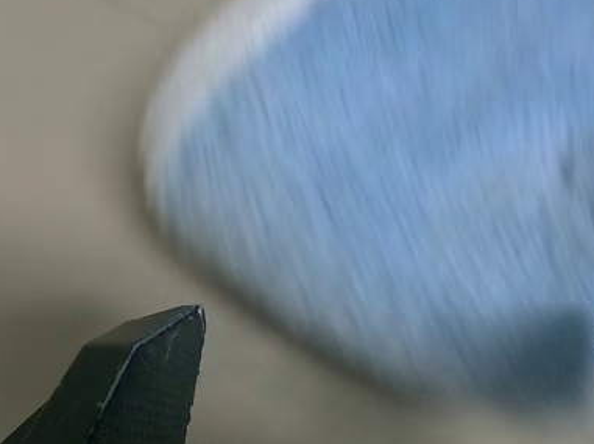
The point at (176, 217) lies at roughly 126 mm from the camera.
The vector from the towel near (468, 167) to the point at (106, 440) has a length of 88 mm.
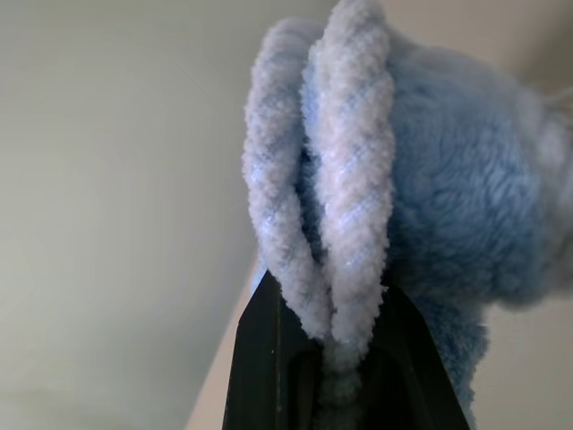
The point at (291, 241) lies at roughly 62 mm from the camera.
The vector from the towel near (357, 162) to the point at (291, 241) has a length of 18 mm.
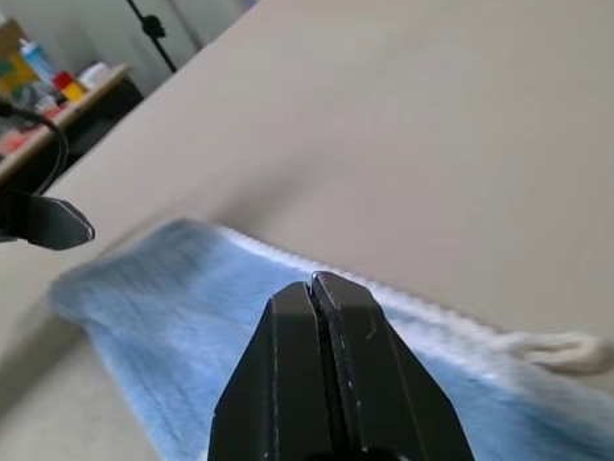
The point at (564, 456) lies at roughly 127 mm from the camera.
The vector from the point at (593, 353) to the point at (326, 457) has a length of 132 mm.
